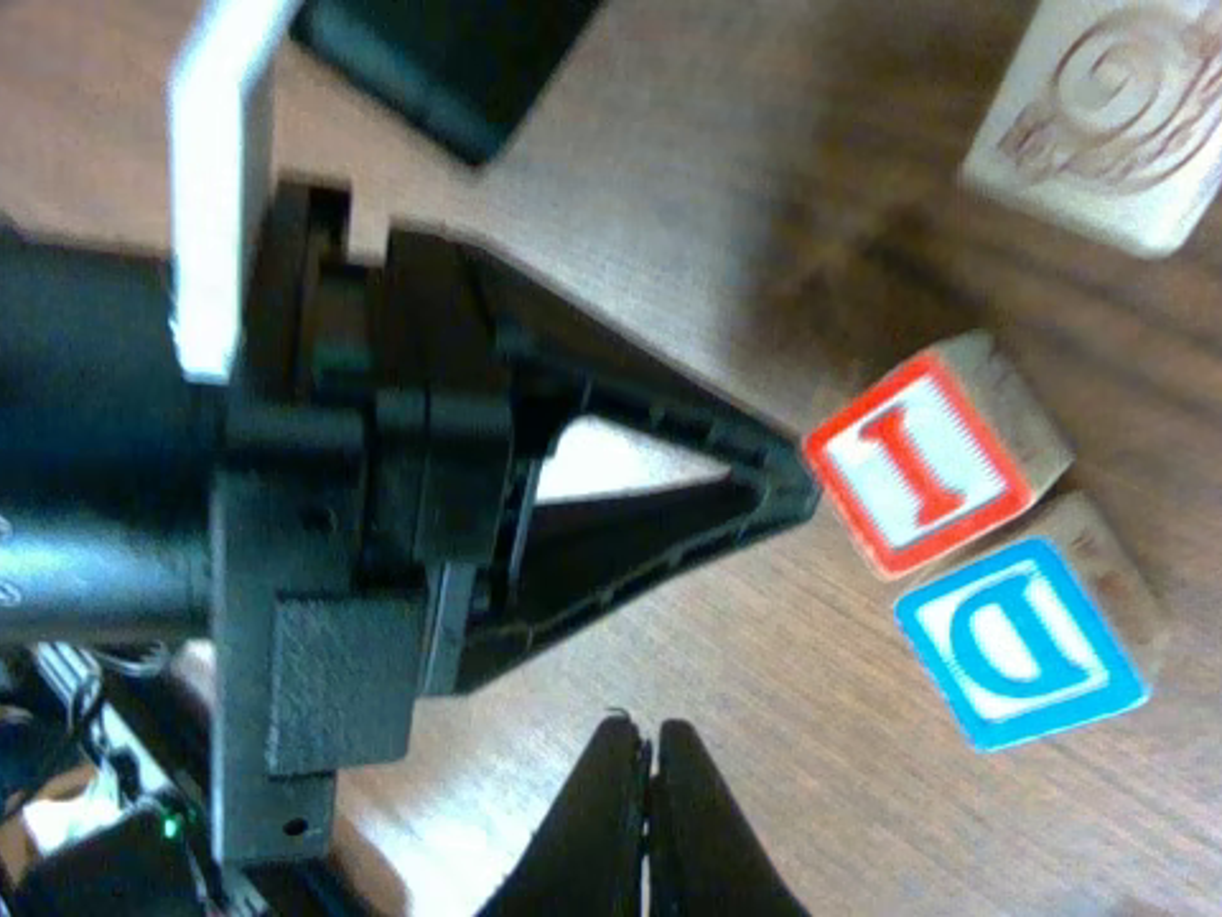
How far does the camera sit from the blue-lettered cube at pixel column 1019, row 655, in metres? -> 0.129 metres, roughly.
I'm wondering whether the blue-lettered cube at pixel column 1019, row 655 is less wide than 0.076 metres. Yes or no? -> Yes
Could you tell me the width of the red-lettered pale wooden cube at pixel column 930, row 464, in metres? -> Maybe 0.041 metres.
